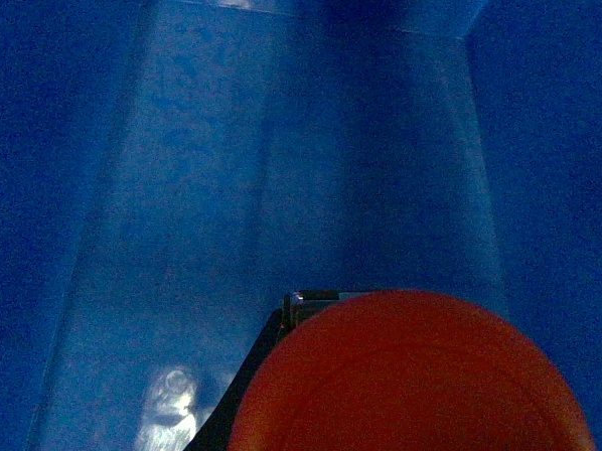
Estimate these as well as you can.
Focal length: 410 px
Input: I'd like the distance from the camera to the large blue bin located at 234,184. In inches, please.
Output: 11.5
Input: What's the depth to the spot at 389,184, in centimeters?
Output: 30.4
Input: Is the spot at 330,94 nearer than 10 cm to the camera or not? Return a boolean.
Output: False
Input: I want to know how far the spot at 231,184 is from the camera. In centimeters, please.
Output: 29.1
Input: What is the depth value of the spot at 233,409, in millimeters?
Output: 72
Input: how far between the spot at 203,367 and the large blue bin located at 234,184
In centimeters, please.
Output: 12.5
